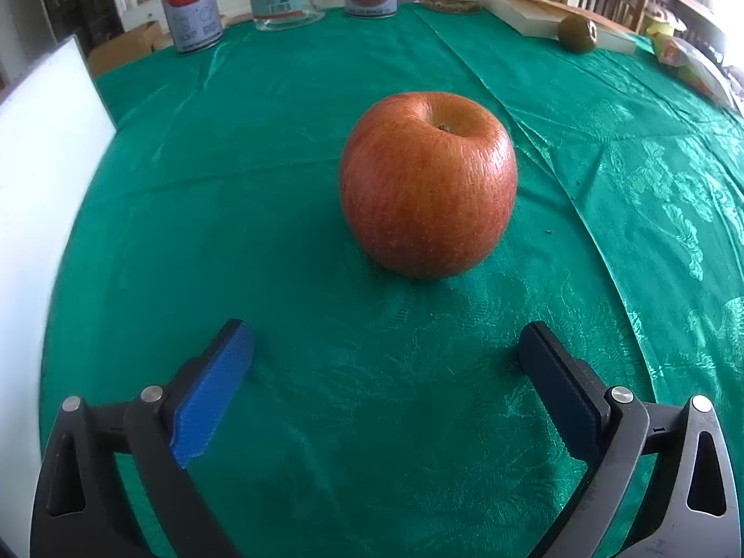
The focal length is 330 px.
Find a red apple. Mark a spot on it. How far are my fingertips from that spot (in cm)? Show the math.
Where the fingertips would meet: pixel (382, 317), depth ~ 13.1 cm
Red apple: pixel (428, 163), depth ~ 9.0 cm
Forward = object depth - fingertip depth = 9.0 - 13.1 = -4.1 cm
Right of the fingertips ~ 1.3 cm
Down from the fingertips ~ -5.4 cm
Total distance = sqrt(forward**2 + right**2 + down**2) = sqrt((-4.1)**2 + 1.3**2 + (-5.4)**2) = 6.9 cm
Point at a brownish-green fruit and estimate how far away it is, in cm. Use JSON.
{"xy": [575, 33], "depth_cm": 26.8}
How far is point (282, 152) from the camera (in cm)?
17.4
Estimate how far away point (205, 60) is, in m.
0.27
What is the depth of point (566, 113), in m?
0.20
